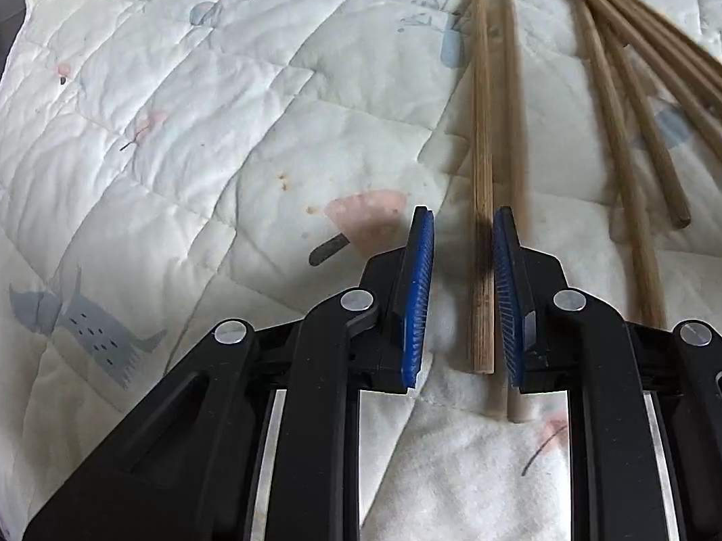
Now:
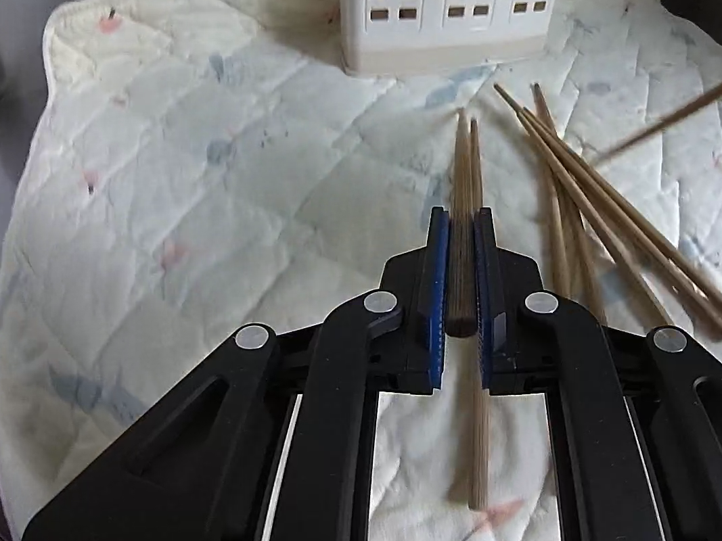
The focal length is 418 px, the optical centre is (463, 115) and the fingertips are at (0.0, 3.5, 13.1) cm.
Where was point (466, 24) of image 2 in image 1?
out of view
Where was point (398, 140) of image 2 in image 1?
out of view
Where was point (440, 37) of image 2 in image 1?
out of view
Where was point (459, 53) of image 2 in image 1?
out of view
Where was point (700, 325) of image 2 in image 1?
out of view
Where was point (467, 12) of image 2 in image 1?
out of view
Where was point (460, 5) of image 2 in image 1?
out of view
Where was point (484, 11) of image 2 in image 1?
out of view
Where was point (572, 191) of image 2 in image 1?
[616, 23]
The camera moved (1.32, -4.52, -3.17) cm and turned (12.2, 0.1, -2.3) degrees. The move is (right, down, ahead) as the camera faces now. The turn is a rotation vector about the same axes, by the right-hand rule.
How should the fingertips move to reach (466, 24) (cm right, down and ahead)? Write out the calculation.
Match in image 1: out of view, so can't triangulate
Depth ≈ 33.7 cm
Right of the camera = (x - centre x) · depth / focal length = (466 - 463) · 33.7 / 418 = 0.2 cm
Down from the camera = (y - centre y) · depth / focal length = (24 - 115) · 33.7 / 418 = -7.3 cm
Offset = (right, down, depth) - fingertips = (0.2, -7.3, 33.7) - (0.0, 3.5, 13.1) = (0.2, -10.8, 20.6) cm
Is that point where the fingertips would close? no
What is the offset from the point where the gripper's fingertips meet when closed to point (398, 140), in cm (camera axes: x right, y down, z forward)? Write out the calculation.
Match in image 1: out of view, so can't triangulate
Depth ≈ 27.3 cm
Right of the camera = (x - centre x) · depth / focal length = (398 - 463) · 27.3 / 418 = -4.2 cm
Down from the camera = (y - centre y) · depth / focal length = (140 - 115) · 27.3 / 418 = 1.6 cm
Offset = (right, down, depth) - fingertips = (-4.2, 1.6, 27.3) - (0.0, 3.5, 13.1) = (-4.2, -1.9, 14.2) cm
Is that point where the fingertips would close? no
